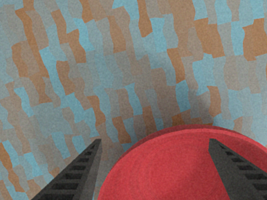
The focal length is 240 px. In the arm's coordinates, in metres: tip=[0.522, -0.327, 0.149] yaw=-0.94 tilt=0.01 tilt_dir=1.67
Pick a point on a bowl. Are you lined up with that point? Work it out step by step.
Bowl: pixel (178, 182)
Going straight down, the gripper lands at: (147, 94)
Offset right in the image ≈ 0.038 m
Offset up in the image ≈ -0.108 m
Image right, in the arm's axes = (cos(yaw), sin(yaw)) = (cos(-0.94), sin(-0.94)) = (0.590, -0.808)
Image up, in the arm's axes = (-sin(yaw), cos(yaw)) = (0.808, 0.590)
Move = offset right * image right + offset up * image up = 0.038 * (0.590, -0.808) + (-0.108) * (0.808, 0.590) = (-0.065, -0.094) m
New position = tip + move = (0.522, -0.327) + (-0.065, -0.094) = (0.457, -0.421) m
Distance to move = sqrt((-0.065)^2 + (-0.094)^2) = 0.114 m
Lined up (within 0.02 m)? 0.114 >= 0.02, so no
